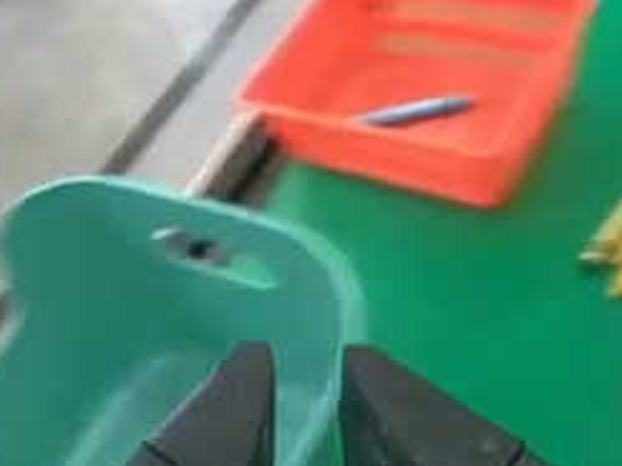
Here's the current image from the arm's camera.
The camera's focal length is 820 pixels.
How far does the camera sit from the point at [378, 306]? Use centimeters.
about 40.3 cm
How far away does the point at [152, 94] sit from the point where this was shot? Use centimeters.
about 205.6 cm
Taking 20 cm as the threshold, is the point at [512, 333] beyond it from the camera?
yep
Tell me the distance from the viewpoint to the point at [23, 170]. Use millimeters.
about 2033 mm
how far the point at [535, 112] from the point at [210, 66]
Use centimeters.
about 172.5 cm
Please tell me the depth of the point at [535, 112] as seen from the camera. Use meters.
about 0.402 m
